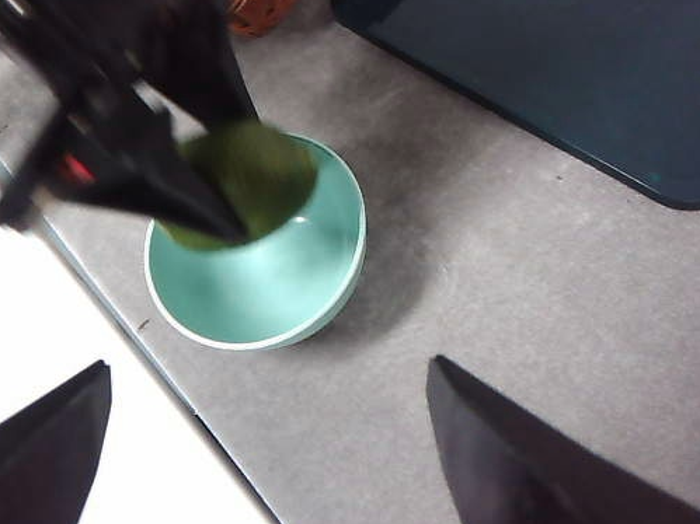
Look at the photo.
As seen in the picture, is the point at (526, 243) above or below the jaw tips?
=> above
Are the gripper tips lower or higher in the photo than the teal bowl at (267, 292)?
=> lower
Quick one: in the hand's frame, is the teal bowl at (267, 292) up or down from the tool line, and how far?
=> 3.6 in down
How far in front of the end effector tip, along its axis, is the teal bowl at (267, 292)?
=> 8.5 in
